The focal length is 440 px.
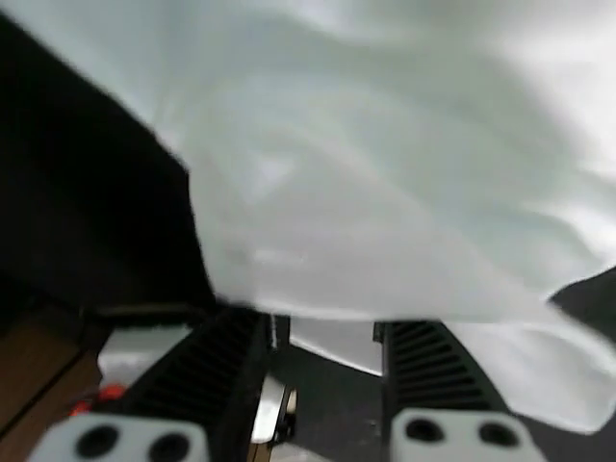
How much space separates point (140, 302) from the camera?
8.48 inches

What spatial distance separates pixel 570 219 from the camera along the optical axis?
0.125 metres

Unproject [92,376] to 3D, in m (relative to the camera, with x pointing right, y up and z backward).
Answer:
(-0.129, -0.093, -0.270)

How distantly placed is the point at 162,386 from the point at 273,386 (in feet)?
0.501

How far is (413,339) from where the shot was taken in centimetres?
10.4

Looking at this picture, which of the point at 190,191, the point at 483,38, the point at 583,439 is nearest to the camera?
the point at 483,38

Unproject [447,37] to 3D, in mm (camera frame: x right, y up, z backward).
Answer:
(33, 43, -101)

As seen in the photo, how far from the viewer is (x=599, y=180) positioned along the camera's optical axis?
11.6cm

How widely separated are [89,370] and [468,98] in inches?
10.33

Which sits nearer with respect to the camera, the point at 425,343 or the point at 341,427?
the point at 425,343

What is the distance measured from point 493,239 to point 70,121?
5.66 inches

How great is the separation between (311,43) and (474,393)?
0.087m

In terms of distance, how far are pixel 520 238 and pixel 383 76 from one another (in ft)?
0.216

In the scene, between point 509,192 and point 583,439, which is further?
point 583,439

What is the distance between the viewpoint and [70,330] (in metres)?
0.246

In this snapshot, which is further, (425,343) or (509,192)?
(509,192)

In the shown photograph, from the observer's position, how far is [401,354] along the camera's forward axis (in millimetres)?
99

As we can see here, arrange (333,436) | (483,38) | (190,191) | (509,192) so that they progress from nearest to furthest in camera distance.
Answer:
(483,38) → (509,192) → (190,191) → (333,436)

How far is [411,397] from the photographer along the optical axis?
0.087m

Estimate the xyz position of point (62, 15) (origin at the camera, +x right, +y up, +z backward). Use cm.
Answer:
(-6.7, 5.9, -12.2)

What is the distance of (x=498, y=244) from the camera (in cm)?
13.7

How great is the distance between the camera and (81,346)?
0.843 feet

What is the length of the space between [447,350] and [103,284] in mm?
169
